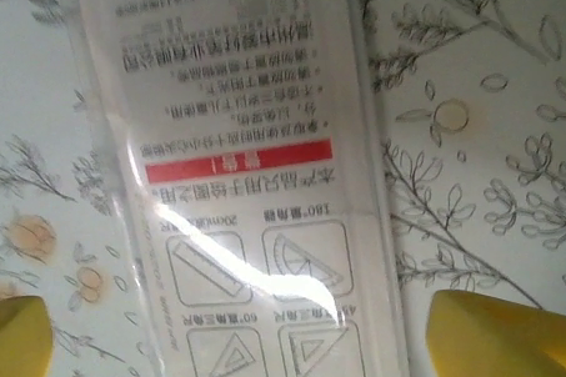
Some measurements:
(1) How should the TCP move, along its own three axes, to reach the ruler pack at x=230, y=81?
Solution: left: 0.002 metres; up: 0.023 metres; forward: 0.069 metres
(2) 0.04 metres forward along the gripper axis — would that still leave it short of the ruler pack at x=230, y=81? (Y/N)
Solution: Y
